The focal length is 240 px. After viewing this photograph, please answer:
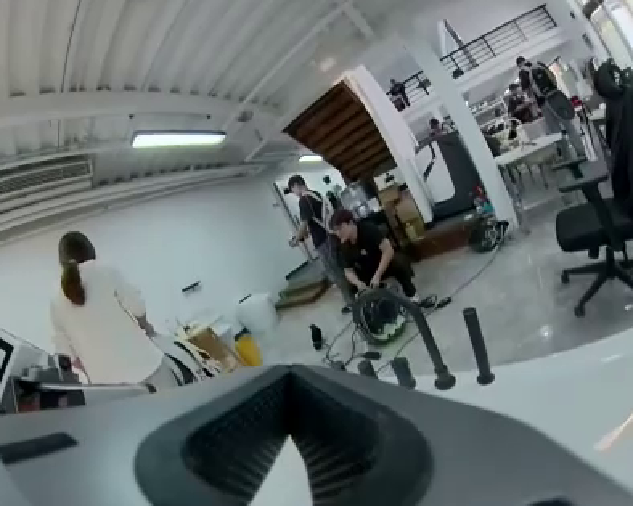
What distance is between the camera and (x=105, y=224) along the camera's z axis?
7.304ft

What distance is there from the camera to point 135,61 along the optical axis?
3.875 feet

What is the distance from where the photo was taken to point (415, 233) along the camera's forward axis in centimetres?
277.6

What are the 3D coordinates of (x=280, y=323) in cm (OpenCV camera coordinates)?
(-44.8, 90.0, 299.7)

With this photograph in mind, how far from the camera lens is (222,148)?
3245mm

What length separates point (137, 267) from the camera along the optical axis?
95.03 inches

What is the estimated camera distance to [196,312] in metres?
2.821

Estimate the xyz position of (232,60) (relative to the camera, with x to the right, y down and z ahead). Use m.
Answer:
(-0.725, -1.741, 1.748)

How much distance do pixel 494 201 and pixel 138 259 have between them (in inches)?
154.91

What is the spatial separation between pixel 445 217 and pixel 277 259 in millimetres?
2665

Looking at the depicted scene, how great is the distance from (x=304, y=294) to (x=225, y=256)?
4.176ft

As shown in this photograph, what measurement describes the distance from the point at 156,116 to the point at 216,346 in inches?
88.64

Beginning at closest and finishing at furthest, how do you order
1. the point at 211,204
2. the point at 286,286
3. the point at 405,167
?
the point at 405,167 < the point at 211,204 < the point at 286,286

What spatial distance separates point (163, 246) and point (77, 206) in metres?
1.131

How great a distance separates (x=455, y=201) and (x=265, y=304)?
2.605m

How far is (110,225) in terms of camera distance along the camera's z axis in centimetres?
226.7

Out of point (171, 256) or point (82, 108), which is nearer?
point (82, 108)

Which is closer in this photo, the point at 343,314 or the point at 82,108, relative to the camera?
the point at 82,108

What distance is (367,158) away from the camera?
3.789m

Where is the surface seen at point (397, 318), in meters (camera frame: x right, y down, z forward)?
(0.557, 0.449, 1.616)

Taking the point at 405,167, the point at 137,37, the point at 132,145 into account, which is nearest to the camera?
the point at 137,37

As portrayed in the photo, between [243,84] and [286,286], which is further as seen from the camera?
[286,286]

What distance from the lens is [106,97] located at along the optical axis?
4.037ft
